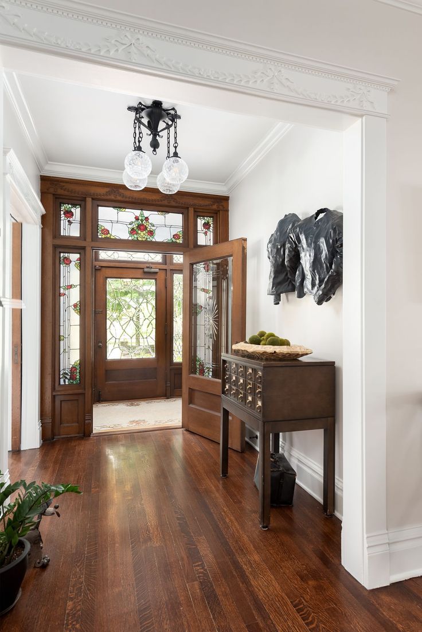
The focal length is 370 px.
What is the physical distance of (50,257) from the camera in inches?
155

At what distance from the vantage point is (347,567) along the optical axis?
1864 millimetres

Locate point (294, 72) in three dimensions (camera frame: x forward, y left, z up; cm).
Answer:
(172, -39, 114)

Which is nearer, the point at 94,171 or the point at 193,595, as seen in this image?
the point at 193,595

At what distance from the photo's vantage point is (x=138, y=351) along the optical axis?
595 cm

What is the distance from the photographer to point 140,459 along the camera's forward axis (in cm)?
331

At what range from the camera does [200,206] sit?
4418 millimetres

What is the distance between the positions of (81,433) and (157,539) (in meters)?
2.24

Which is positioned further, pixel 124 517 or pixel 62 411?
pixel 62 411

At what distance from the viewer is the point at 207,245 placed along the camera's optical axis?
14.7ft

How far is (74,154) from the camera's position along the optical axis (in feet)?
12.1

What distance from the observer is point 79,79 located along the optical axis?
5.25ft

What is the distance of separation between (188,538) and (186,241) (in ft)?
10.3

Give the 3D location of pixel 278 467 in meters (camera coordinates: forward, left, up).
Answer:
(2.54, -0.47, -1.04)

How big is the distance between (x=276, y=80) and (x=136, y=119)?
1.56 m

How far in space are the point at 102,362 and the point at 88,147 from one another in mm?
3271

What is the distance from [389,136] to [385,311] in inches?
34.7

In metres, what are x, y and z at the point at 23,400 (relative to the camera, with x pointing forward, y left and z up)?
(3.66, 1.85, -0.83)

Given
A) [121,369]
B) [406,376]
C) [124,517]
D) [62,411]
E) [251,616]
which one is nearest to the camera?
[251,616]

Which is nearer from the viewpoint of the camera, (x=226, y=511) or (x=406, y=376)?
(x=406, y=376)

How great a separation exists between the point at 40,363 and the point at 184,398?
1.58 metres

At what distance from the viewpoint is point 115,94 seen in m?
2.65

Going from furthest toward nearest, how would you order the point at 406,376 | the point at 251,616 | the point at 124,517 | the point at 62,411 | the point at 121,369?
the point at 121,369, the point at 62,411, the point at 124,517, the point at 406,376, the point at 251,616
